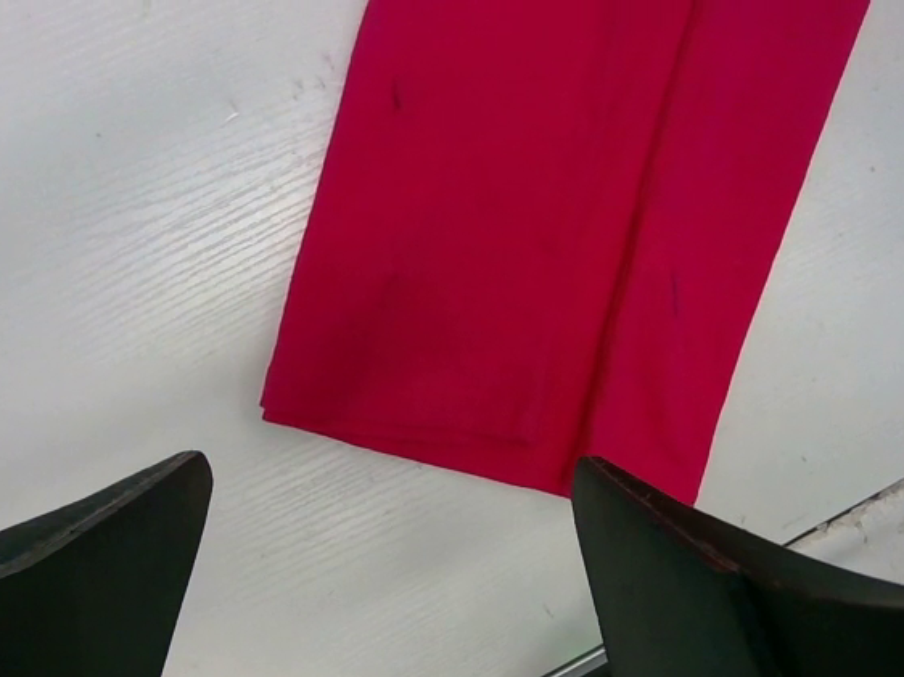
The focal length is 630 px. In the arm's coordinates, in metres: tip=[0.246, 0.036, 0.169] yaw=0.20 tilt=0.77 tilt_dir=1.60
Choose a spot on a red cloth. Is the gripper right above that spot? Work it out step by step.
Red cloth: at (560, 184)
Where the gripper would land: (353, 392)
Error right in the picture ≈ 0.097 m
Error up in the picture ≈ 0.098 m
Picture right, in the arm's axes = (cos(yaw), sin(yaw)) = (cos(0.20), sin(0.20)) = (0.980, 0.199)
Picture up, in the arm's axes = (-sin(yaw), cos(yaw)) = (-0.199, 0.980)
Move = error right · picture right + error up · picture up = 0.097 · (0.980, 0.199) + 0.098 · (-0.199, 0.980) = (0.076, 0.115) m
Target = tip + move = (0.246, 0.036) + (0.076, 0.115) = (0.322, 0.151) m
Length of the move = √(0.076² + 0.115²) = 0.138 m
Lined up (within 0.02 m)? 0.138 ≥ 0.02, so no
